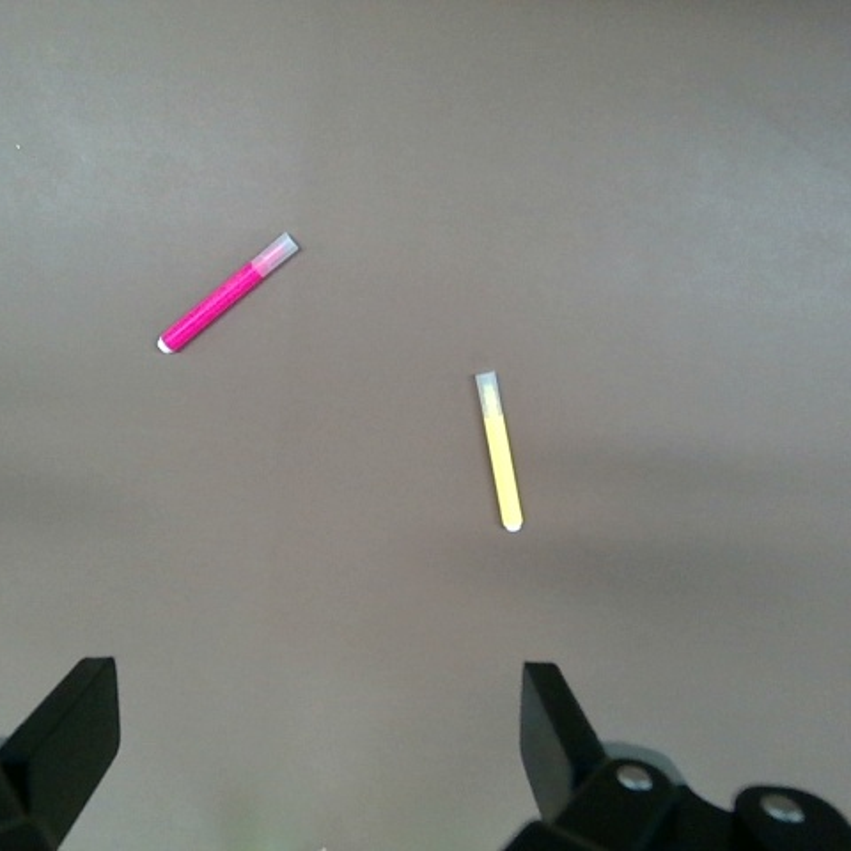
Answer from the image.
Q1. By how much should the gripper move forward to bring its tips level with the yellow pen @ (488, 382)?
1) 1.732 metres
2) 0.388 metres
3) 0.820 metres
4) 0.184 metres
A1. 2) 0.388 metres

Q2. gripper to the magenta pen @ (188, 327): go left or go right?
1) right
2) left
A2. 2) left

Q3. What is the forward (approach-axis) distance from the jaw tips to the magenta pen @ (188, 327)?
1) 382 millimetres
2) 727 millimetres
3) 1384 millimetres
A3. 1) 382 millimetres

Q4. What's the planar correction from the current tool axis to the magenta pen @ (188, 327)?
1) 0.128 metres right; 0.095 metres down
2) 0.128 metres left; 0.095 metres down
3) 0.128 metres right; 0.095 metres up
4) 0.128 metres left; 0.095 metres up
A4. 4) 0.128 metres left; 0.095 metres up

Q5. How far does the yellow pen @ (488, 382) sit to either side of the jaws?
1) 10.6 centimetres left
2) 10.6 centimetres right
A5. 2) 10.6 centimetres right

